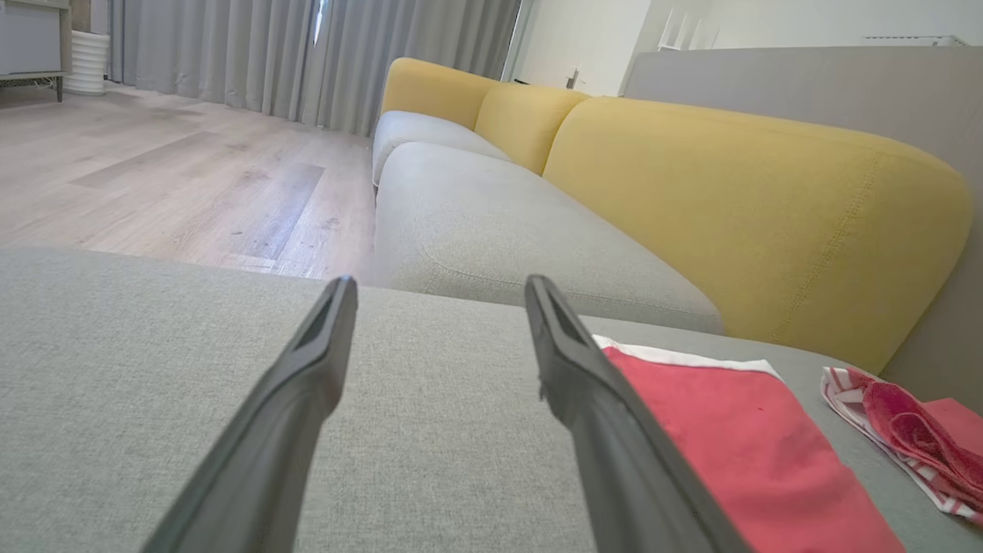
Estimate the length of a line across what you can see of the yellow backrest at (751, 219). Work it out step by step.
Physical span ≈ 41.0 cm
Endpoints: (725, 324), (777, 118)
Span in the image = √((777 − 725)² + (324 − 118)²) = 212 px
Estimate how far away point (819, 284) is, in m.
0.661
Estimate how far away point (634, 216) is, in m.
1.083
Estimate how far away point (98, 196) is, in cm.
131.0
